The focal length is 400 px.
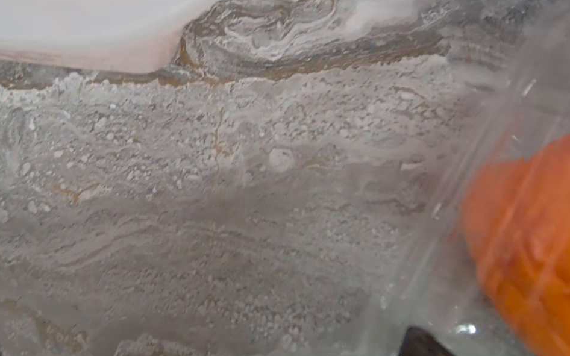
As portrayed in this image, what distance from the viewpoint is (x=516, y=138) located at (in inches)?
7.54

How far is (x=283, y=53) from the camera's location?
18.6cm

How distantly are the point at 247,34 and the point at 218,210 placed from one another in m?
0.079

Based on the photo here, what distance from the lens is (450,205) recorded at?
0.183 meters

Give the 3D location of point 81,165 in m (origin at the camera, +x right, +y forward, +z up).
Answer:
(-0.090, 0.167, 0.004)

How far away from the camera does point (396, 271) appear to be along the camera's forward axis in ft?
0.577

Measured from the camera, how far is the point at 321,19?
192 millimetres

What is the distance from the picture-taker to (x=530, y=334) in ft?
0.477

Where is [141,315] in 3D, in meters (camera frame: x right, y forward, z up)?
(-0.058, 0.161, -0.051)

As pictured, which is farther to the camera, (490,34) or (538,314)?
(490,34)

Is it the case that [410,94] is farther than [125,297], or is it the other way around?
[410,94]

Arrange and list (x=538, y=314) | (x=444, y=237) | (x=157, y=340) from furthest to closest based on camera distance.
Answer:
1. (x=444, y=237)
2. (x=157, y=340)
3. (x=538, y=314)

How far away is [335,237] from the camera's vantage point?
0.575 feet

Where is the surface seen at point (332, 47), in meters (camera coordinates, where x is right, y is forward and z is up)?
(0.021, 0.190, 0.057)

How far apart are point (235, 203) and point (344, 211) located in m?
0.045

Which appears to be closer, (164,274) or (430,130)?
(164,274)

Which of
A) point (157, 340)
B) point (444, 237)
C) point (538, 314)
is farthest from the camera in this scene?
point (444, 237)

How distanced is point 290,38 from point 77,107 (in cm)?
10.4

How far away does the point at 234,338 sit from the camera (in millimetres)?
164

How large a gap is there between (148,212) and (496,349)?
0.454 feet

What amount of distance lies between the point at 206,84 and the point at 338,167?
0.219 ft

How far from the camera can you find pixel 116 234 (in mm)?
164

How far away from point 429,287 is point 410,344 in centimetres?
7.7
